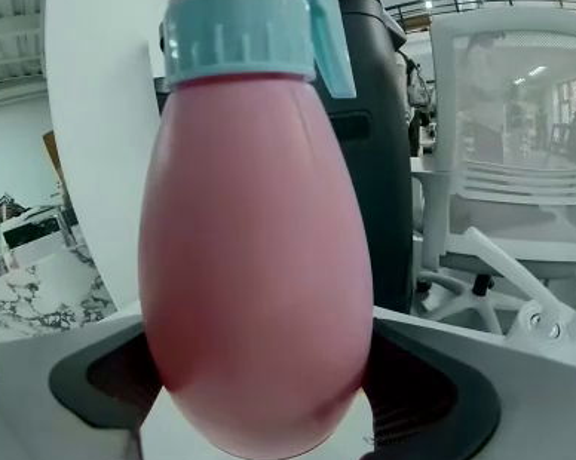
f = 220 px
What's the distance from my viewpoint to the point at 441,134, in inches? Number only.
16.0

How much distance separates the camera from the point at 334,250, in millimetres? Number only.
52

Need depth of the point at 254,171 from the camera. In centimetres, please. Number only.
4.3

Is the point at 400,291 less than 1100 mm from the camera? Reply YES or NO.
YES

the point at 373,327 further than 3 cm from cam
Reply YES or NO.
YES

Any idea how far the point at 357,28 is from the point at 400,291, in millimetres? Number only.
556

